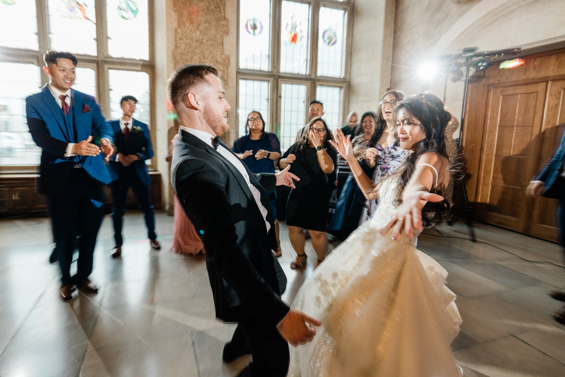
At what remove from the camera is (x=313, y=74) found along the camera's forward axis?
600cm

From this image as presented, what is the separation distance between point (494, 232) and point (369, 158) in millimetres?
2823

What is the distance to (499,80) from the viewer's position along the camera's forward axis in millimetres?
4227

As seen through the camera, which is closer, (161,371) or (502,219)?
(161,371)

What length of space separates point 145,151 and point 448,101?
4.39 m

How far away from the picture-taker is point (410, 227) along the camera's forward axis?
1023 millimetres

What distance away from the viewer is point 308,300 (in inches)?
54.5

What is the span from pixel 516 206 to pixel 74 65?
17.1ft

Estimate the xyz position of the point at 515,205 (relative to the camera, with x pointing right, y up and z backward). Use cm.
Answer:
(320, -23, -415)

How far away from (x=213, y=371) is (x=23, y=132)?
536cm

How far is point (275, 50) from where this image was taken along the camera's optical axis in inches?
226

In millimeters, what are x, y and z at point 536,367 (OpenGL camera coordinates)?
(1366, -962, -1621)

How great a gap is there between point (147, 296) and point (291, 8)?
5591mm

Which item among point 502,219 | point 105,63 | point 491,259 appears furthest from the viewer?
point 105,63

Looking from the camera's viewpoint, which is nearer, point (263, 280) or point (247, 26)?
point (263, 280)

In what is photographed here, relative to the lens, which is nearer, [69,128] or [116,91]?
[69,128]

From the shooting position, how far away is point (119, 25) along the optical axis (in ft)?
16.9

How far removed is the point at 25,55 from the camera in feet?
15.7

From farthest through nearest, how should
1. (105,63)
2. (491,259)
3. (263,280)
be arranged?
(105,63) → (491,259) → (263,280)

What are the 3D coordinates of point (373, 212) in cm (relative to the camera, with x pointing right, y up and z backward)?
(75, -20, -250)

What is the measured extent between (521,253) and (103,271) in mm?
4356

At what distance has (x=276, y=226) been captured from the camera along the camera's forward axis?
3.33 meters

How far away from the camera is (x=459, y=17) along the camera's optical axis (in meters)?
4.38
